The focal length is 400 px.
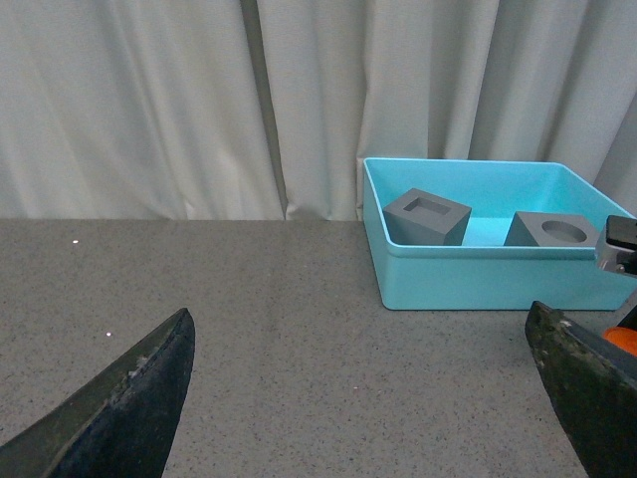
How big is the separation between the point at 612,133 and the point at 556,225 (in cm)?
21.5

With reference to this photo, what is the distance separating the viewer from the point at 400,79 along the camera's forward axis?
531 millimetres

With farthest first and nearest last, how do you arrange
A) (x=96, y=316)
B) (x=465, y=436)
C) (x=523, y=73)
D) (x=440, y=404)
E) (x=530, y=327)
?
(x=523, y=73) > (x=96, y=316) > (x=440, y=404) > (x=465, y=436) > (x=530, y=327)

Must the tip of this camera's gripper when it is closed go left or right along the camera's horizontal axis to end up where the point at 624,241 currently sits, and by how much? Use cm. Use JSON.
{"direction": "right", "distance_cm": 23.0}

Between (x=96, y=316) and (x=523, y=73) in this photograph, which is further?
(x=523, y=73)

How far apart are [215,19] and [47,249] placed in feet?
1.31

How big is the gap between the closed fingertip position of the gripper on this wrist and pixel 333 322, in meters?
0.37

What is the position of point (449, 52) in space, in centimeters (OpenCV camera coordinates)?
(17.9, -26.3, 53.8)

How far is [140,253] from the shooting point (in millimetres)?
571

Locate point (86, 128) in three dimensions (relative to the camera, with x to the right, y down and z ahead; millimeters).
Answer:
(-325, -163, 552)

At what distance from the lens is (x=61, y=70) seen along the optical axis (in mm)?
508

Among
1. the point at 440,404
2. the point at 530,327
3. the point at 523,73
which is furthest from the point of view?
the point at 523,73

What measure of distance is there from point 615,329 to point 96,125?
658 millimetres

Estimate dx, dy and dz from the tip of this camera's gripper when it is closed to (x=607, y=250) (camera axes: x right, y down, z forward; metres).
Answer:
(0.221, -0.014, 0.212)

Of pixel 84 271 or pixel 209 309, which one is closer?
pixel 209 309

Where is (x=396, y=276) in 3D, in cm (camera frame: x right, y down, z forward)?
(8.8, 3.5, 44.3)

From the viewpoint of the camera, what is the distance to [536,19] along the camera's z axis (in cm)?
51.0

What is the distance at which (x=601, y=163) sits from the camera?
625 millimetres

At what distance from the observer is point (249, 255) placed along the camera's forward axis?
0.57 meters

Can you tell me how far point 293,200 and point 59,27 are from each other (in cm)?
36.8

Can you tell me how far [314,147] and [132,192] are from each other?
0.29 meters

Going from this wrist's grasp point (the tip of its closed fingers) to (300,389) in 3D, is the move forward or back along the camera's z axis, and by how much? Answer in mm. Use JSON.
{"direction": "forward", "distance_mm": 285}

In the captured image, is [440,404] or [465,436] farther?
[440,404]

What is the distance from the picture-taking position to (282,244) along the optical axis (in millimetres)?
600

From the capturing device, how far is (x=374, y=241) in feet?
1.72

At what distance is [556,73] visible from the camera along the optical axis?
1.874 feet
